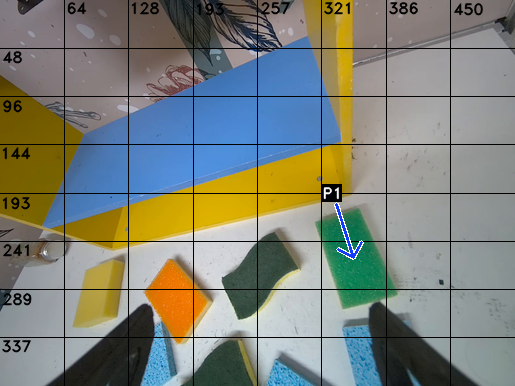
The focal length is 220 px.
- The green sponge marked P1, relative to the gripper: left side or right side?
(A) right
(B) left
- A
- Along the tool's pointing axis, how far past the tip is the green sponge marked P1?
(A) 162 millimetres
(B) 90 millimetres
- A
